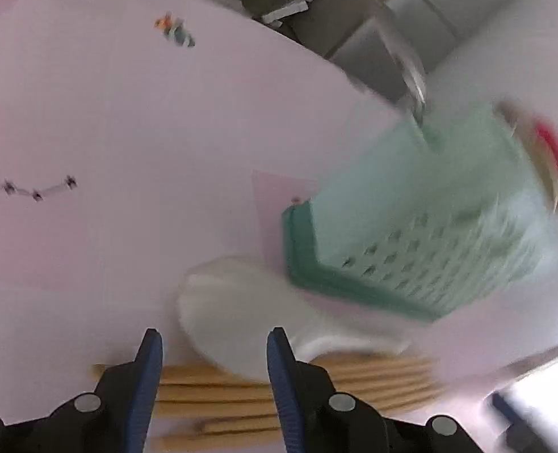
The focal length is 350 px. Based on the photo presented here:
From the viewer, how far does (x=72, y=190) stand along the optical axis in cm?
14.0

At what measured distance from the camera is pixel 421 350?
0.272 m

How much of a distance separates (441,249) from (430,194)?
42 millimetres

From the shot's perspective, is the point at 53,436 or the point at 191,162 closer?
the point at 53,436

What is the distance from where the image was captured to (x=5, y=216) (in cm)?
11.3

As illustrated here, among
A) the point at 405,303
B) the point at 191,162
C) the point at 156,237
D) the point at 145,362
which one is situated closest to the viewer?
the point at 145,362

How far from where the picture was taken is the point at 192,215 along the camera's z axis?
0.179 metres

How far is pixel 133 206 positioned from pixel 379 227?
11.9 centimetres

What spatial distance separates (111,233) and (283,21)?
221.3 centimetres

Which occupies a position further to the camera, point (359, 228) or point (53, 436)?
point (359, 228)

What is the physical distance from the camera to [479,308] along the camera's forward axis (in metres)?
0.426

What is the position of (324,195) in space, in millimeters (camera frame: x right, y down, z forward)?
(28, -19, 206)

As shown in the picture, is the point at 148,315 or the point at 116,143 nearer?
the point at 148,315

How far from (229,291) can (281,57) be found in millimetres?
308

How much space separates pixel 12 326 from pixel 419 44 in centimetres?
209.9

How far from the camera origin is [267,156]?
0.250 meters

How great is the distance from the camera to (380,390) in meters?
0.212

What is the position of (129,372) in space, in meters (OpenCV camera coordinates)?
(-0.041, 0.041, 0.085)

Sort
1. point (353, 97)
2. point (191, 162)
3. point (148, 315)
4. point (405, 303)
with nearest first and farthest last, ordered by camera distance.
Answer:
1. point (148, 315)
2. point (191, 162)
3. point (405, 303)
4. point (353, 97)

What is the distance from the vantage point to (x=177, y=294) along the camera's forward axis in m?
0.152

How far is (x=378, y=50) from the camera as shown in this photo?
1679mm

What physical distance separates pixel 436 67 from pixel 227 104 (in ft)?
6.804

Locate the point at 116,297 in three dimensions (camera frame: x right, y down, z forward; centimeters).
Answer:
(-6.7, 2.9, 13.1)
